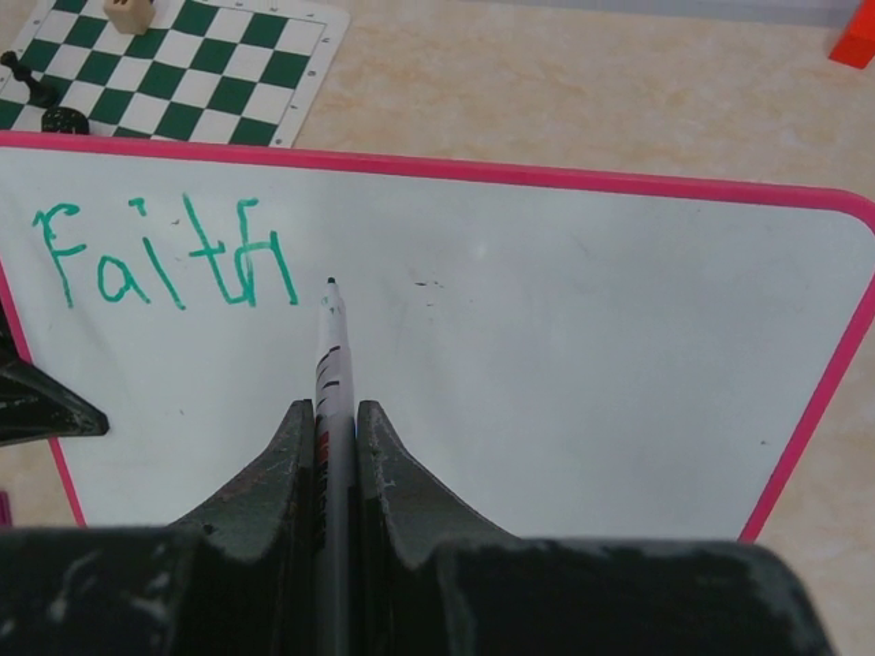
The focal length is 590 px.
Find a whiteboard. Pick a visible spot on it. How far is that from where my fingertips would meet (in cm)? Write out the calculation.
Where the fingertips would meet: at (342, 413), depth ≈ 14.9 cm
Whiteboard: at (610, 321), depth ≈ 21.9 cm
Forward = object depth − fingertip depth = 21.9 − 14.9 = 7.0 cm
Right of the fingertips ≈ 9.7 cm
Down from the fingertips ≈ -2.4 cm
Total distance = √(forward² + right² + down²) = √(7.0² + 9.7² + (-2.4)²) = 12.2 cm
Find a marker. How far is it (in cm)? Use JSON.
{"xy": [335, 386], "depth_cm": 14.2}
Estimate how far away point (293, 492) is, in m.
0.085
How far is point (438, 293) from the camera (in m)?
0.232
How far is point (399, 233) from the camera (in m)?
0.224
